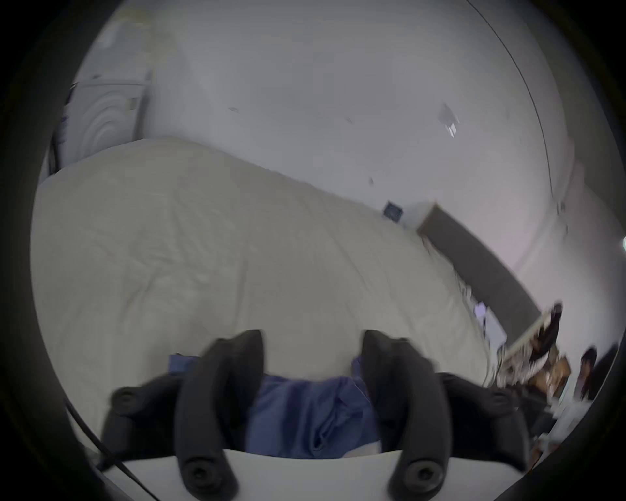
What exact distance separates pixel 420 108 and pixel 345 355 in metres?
1.468

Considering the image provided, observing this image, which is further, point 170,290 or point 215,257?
point 215,257

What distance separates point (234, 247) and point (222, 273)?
0.080 metres

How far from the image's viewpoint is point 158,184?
37.6 centimetres

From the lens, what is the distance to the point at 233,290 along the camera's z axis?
11.19 inches

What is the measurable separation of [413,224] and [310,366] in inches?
59.63

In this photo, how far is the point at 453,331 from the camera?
1.730 feet

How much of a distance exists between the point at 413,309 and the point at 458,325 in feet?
1.058

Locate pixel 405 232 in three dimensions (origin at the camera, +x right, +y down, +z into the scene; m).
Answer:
(0.739, -0.151, 1.368)

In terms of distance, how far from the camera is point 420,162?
1.119 metres

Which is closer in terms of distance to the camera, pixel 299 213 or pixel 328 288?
pixel 328 288

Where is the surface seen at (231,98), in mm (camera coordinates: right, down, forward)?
(-468, -869, 747)

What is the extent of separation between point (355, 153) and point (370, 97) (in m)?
0.394

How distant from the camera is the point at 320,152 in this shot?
1026mm

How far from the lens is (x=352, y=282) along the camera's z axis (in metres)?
0.471

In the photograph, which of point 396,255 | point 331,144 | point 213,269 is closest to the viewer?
point 213,269

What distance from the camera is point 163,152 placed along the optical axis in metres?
0.540

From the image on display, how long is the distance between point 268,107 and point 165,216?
899 mm

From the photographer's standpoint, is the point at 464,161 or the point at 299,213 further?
the point at 464,161

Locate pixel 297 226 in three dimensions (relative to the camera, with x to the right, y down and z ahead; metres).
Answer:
(-0.051, -0.076, 0.569)

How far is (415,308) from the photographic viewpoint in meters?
0.532

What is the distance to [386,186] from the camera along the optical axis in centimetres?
120.9

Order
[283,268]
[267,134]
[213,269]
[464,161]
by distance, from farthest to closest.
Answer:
1. [464,161]
2. [267,134]
3. [283,268]
4. [213,269]
